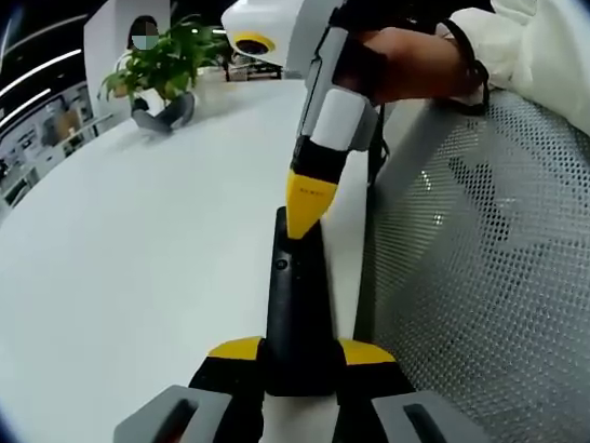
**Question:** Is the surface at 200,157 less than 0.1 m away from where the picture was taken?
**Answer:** no

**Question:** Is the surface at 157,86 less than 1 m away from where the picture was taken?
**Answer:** yes

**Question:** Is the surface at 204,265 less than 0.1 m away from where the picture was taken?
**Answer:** no

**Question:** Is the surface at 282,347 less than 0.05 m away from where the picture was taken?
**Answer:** no

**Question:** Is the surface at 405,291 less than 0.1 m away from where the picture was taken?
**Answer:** no

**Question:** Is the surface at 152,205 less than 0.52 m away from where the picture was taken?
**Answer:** yes

